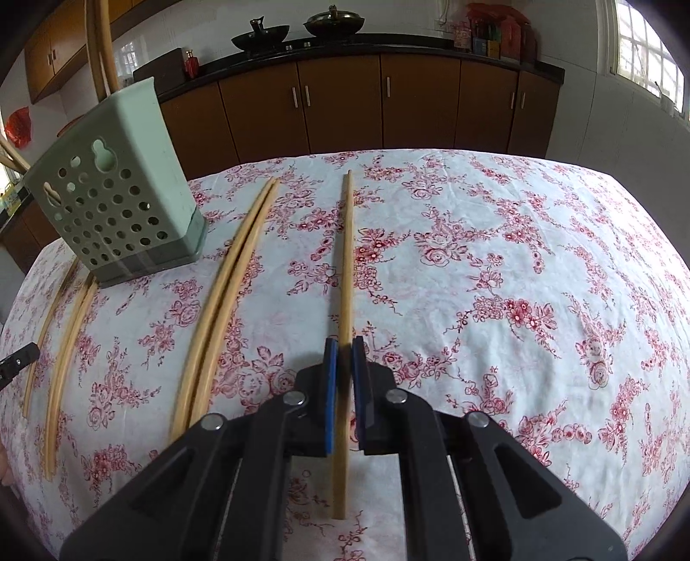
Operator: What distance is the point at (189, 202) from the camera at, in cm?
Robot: 18.0 cm from the camera.
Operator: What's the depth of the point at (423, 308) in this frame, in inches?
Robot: It's roughly 5.6 in from the lens.
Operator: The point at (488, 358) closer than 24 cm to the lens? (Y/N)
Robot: Y.
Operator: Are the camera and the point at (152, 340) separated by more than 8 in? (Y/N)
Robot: N.
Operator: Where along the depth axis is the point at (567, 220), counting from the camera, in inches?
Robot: 7.4 in, roughly.
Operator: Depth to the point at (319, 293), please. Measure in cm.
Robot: Around 15.4 cm.
